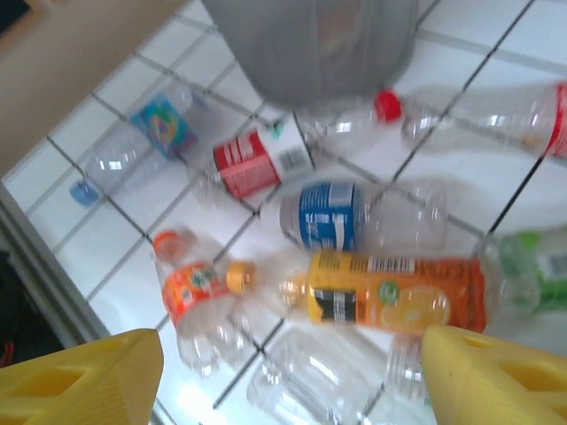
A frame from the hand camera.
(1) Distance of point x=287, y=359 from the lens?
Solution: 30.6 cm
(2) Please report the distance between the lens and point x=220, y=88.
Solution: 49.1 cm
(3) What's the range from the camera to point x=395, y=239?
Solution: 29.7 cm
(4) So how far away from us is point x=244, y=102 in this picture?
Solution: 46.4 cm
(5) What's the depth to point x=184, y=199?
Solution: 42.1 cm
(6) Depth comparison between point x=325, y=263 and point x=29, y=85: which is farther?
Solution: Point x=29, y=85
